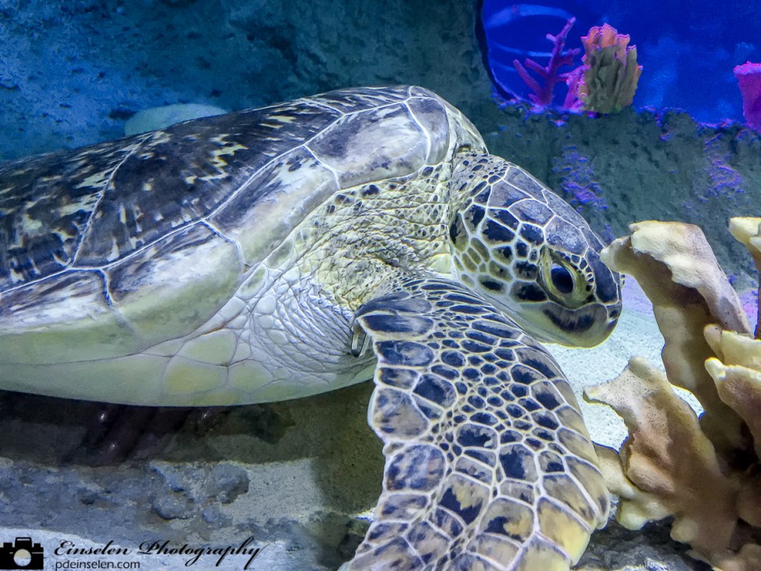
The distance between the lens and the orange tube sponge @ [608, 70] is 1.25 m.
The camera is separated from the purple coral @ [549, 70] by 1.36 m.
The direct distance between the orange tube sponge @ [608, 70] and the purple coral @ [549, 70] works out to 0.14 m.
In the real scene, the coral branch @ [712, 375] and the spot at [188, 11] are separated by 1.49 m, point to point.
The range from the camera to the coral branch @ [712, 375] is 0.42 m.
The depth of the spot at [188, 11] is 1.55 m.
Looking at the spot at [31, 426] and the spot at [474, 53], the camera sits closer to the spot at [31, 426].
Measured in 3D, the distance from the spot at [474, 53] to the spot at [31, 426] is 1.07 m.
